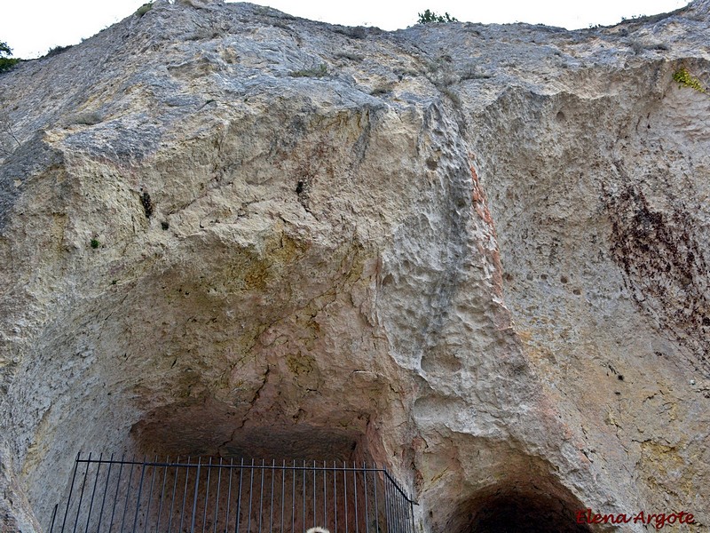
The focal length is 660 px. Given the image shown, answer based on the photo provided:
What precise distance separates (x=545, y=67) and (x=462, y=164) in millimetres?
2120

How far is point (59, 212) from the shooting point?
178 inches

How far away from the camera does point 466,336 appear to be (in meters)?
5.98

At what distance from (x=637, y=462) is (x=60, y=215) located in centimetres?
542

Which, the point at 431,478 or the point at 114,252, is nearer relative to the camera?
the point at 114,252

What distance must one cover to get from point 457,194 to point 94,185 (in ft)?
10.4

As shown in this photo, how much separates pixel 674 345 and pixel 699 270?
2.73 feet

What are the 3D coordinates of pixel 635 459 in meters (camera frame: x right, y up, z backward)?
(2.64, -1.81, -6.24)

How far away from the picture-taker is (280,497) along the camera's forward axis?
6.96 meters

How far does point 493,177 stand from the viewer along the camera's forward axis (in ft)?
23.4

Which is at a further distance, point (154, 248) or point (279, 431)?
point (279, 431)

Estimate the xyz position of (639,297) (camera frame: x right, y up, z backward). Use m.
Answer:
(2.96, -0.32, -6.92)

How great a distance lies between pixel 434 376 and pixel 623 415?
2.03m

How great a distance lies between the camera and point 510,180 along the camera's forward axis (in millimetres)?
7199

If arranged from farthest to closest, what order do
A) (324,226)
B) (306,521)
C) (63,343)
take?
(306,521) > (324,226) > (63,343)

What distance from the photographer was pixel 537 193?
7.29 metres

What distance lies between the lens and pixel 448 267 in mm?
5996

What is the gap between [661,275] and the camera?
692 cm

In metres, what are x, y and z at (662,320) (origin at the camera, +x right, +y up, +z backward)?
(3.13, -0.55, -6.77)

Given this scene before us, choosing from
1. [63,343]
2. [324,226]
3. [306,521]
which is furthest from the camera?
[306,521]

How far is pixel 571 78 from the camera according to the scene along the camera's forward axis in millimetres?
7430

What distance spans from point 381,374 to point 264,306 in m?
1.19

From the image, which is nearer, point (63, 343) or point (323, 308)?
point (63, 343)
